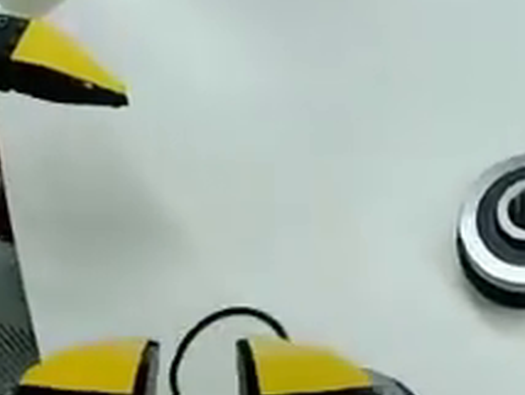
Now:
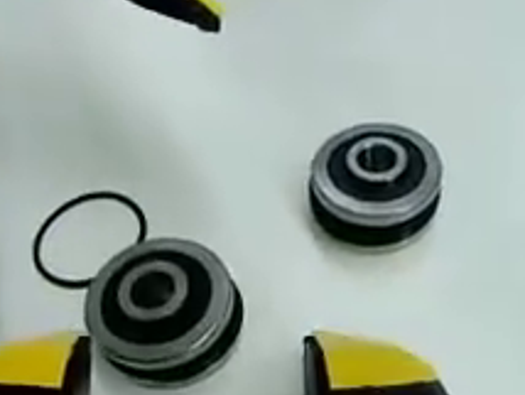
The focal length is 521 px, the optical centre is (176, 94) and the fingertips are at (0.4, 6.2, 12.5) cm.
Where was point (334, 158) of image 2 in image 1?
[483, 216]
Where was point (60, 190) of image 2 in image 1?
[176, 312]
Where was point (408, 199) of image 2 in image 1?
out of view
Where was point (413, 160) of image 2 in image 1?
out of view
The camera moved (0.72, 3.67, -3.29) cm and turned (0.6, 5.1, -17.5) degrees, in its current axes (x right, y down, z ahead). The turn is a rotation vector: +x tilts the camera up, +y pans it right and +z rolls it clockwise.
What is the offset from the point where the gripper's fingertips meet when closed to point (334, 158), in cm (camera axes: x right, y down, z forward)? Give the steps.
Same point in image 1: (483, 216)
Lens distortion: too large to triangulate
Depth ≈ 16.2 cm
Right of the camera ≈ 5.1 cm
Down from the camera ≈ 2.0 cm
From the fingertips = (right, down, depth) - fingertips = (5.1, 2.0, 16.2) - (0.4, 6.2, 12.5) = (4.7, -4.2, 3.7) cm
Between the fingers? no
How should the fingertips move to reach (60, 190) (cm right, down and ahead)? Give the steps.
Same point in image 1: (176, 312)
Lens distortion: too large to triangulate
Depth ≈ 20.8 cm
Right of the camera ≈ -4.8 cm
Down from the camera ≈ 3.9 cm
From the fingertips = (right, down, depth) - fingertips = (-4.8, 3.9, 20.8) - (0.4, 6.2, 12.5) = (-5.2, -2.3, 8.3) cm
Between the fingers? no
